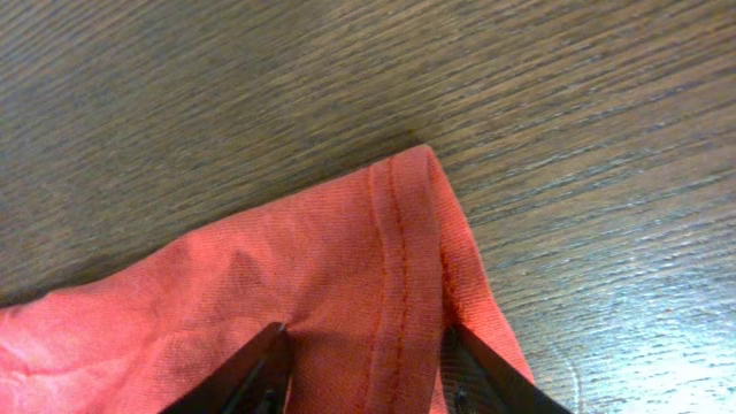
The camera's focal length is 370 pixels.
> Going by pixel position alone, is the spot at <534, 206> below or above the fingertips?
above
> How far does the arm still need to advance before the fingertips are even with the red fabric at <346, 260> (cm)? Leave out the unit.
0.9
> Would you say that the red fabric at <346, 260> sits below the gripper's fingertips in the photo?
no
